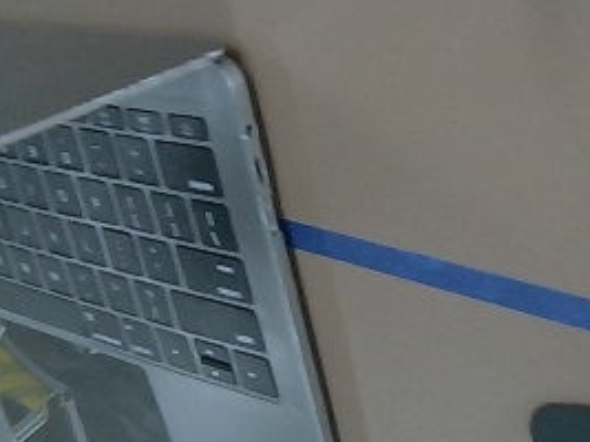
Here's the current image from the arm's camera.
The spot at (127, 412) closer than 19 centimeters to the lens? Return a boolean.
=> False
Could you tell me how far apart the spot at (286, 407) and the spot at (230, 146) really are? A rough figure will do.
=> 9 centimeters.
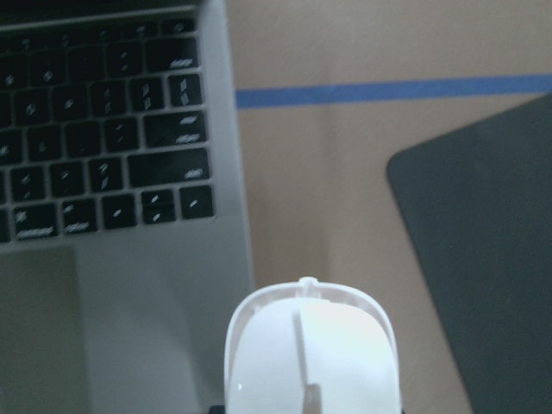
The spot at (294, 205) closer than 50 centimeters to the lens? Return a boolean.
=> True
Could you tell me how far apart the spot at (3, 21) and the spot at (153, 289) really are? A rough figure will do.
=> 16 centimeters.
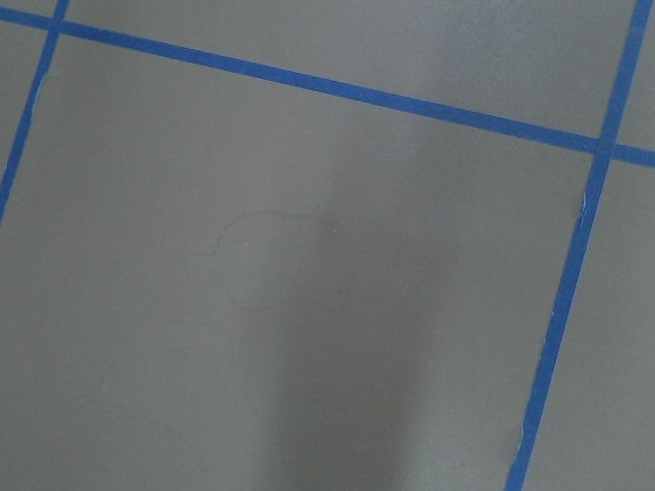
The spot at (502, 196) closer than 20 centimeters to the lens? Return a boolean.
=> False
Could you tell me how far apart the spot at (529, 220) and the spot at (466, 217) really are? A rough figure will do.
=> 4 centimeters.
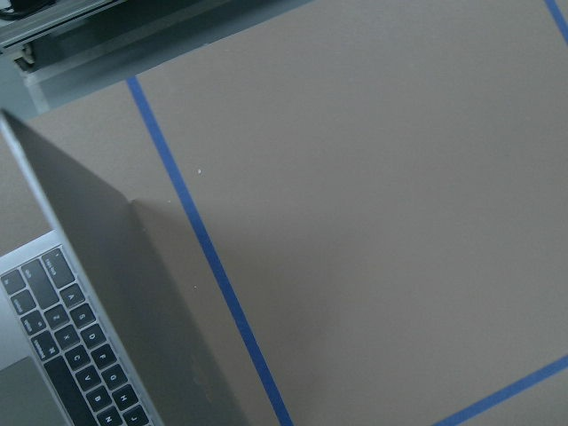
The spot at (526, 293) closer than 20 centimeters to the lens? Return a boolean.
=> False
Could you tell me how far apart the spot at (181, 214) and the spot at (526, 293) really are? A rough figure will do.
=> 33 centimeters.
